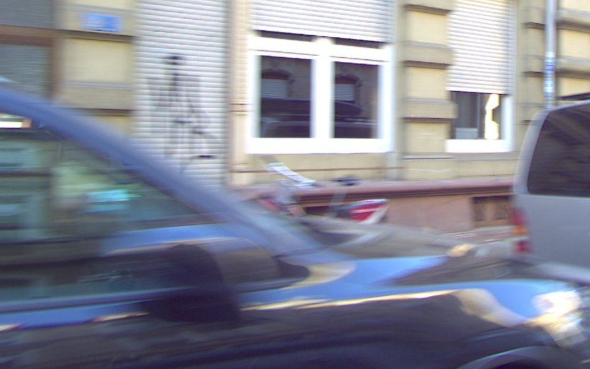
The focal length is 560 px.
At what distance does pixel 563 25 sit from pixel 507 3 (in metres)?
0.85

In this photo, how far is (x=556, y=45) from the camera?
24.1ft

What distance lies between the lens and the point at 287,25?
6.35 metres

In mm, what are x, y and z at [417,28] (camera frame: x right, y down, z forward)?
(1511, -1866, 6679)

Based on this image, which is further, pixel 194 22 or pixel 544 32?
pixel 544 32

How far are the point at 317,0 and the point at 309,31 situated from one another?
1.17ft

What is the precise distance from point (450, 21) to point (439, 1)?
2.09 feet

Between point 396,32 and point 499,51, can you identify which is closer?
point 396,32

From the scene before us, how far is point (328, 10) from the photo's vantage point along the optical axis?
6.47 m

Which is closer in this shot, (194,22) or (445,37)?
(194,22)

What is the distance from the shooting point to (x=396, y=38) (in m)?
6.68

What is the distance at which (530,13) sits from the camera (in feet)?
23.8

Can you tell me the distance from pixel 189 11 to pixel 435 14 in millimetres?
2983

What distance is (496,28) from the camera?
24.5ft

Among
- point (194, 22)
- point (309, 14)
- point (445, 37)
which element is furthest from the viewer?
point (445, 37)

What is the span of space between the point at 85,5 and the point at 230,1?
4.69 feet

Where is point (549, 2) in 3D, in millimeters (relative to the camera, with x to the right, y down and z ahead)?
(3547, -2435, 7196)

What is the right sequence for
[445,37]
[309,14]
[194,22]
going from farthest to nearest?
[445,37], [309,14], [194,22]

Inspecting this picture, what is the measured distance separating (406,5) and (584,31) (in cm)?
301

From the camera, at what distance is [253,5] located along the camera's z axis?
6.17 meters

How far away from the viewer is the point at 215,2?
603cm

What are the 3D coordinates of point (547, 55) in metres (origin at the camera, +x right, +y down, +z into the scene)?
(3.55, -1.73, 7.31)

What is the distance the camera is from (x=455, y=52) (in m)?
7.22
